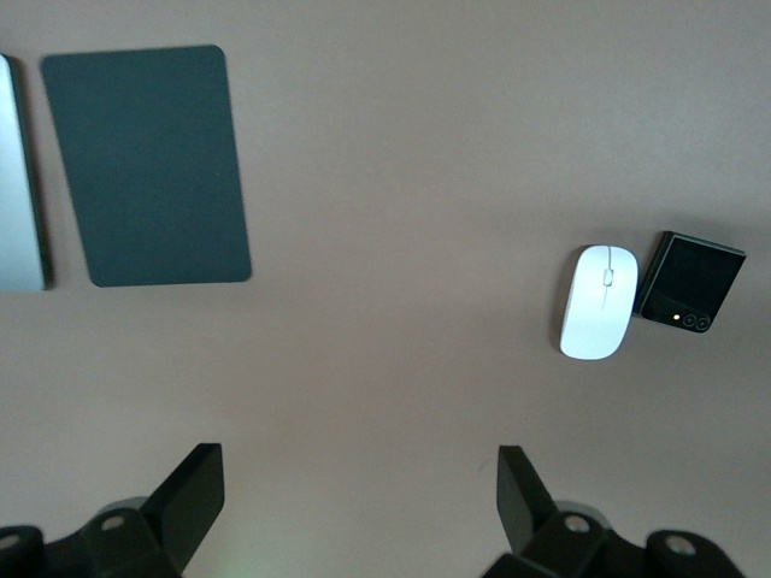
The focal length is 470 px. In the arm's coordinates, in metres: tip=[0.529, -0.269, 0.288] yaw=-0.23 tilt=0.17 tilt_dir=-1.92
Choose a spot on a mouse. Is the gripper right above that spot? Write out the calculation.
Mouse: pixel (599, 302)
Going straight down, the gripper lands at: (384, 282)
Gap right in the image ≈ 0.197 m
Gap up in the image ≈ -0.017 m
Image right, in the arm's axes = (cos(yaw), sin(yaw)) = (cos(-0.23), sin(-0.23)) = (0.974, -0.228)
Image up, in the arm's axes = (-sin(yaw), cos(yaw)) = (0.228, 0.974)
Move = gap right * image right + gap up * image up = 0.197 * (0.974, -0.228) + (-0.017) * (0.228, 0.974) = (0.188, -0.061) m
New position = tip + move = (0.529, -0.269) + (0.188, -0.061) = (0.717, -0.330) m
Distance to move = sqrt(0.188^2 + (-0.061)^2) = 0.198 m
Lined up (within 0.02 m)? 0.198 >= 0.02, so no
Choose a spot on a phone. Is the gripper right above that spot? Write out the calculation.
Phone: pixel (689, 279)
Going straight down, the gripper lands at: (384, 282)
Gap right in the image ≈ 0.283 m
Gap up in the image ≈ 0.002 m
Image right, in the arm's axes = (cos(yaw), sin(yaw)) = (cos(-0.23), sin(-0.23)) = (0.974, -0.228)
Image up, in the arm's axes = (-sin(yaw), cos(yaw)) = (0.228, 0.974)
Move = gap right * image right + gap up * image up = 0.283 * (0.974, -0.228) + 0.002 * (0.228, 0.974) = (0.276, -0.063) m
New position = tip + move = (0.529, -0.269) + (0.276, -0.063) = (0.805, -0.332) m
Distance to move = sqrt(0.276^2 + (-0.063)^2) = 0.283 m
Lined up (within 0.02 m)? 0.283 >= 0.02, so no
